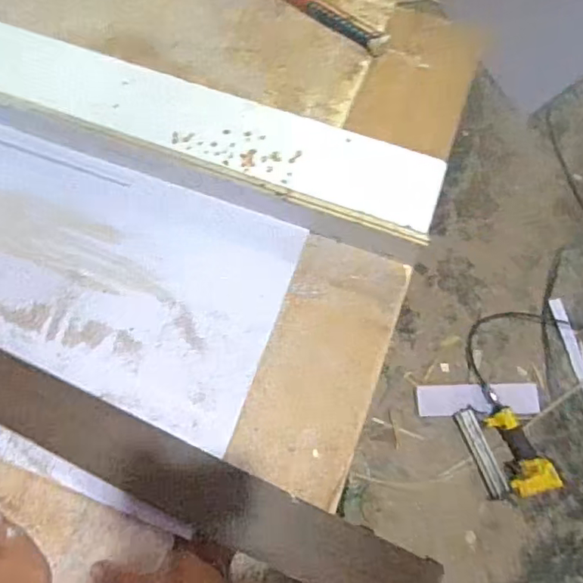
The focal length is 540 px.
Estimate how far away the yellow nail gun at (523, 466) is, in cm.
129.9
